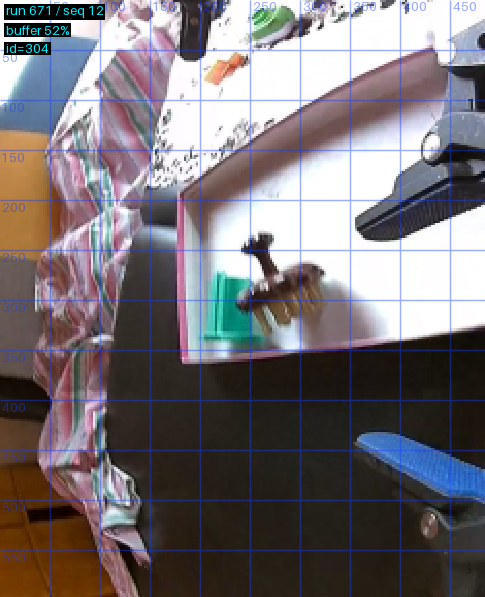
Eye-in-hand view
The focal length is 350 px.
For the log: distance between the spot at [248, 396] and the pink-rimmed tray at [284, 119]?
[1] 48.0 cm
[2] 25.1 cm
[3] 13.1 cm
2
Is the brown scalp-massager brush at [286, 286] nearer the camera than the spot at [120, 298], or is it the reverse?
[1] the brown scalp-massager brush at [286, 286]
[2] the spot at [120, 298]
1
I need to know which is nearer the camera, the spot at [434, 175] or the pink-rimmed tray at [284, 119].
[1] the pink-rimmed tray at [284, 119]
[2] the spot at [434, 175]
2
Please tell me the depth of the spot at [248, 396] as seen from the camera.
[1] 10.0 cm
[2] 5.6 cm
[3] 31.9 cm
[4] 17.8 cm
3
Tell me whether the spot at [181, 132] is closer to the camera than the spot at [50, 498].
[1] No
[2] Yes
2
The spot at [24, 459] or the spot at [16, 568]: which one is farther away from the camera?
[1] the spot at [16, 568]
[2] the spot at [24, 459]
2
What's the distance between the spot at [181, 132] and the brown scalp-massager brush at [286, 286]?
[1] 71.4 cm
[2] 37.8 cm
2
